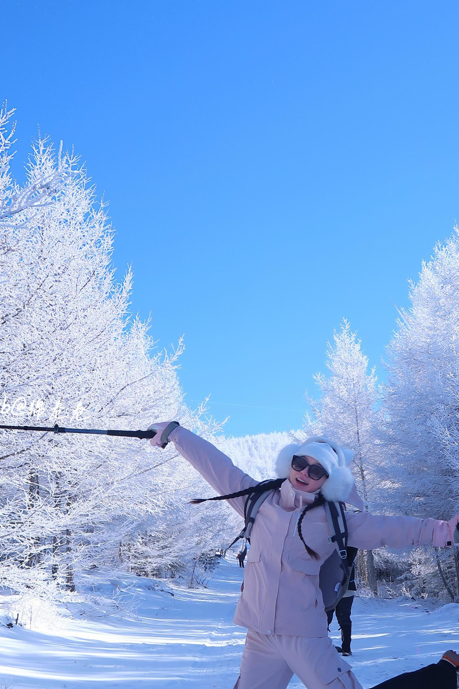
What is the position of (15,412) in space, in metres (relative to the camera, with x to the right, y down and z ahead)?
(-2.85, 0.93, 9.25)

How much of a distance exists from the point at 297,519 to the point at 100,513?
922 cm

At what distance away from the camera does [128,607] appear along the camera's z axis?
15572 mm

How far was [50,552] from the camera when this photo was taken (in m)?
11.9

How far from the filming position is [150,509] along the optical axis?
13.8 metres

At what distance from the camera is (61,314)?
463 inches

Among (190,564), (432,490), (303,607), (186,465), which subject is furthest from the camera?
(190,564)

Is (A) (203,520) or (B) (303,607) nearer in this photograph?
(B) (303,607)

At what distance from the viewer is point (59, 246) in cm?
1213

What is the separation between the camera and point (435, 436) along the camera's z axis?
59.7 feet

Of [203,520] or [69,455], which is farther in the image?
[203,520]

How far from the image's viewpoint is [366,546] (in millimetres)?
3222

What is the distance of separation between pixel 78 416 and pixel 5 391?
2.24m

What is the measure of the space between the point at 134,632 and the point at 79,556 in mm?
1884

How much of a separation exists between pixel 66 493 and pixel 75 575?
1508 mm

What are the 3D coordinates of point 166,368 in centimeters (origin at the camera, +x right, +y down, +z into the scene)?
(-180, 73, 1987)

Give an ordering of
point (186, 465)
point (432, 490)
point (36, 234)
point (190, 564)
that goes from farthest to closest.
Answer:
point (190, 564), point (186, 465), point (432, 490), point (36, 234)

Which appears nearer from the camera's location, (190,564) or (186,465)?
(186,465)

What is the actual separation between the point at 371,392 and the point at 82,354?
49.0ft

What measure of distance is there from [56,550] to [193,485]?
370 inches

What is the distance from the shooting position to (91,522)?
11947 mm

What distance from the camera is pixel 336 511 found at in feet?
10.5

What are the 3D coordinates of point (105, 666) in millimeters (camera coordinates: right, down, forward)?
(-1651, 4312, 8902)
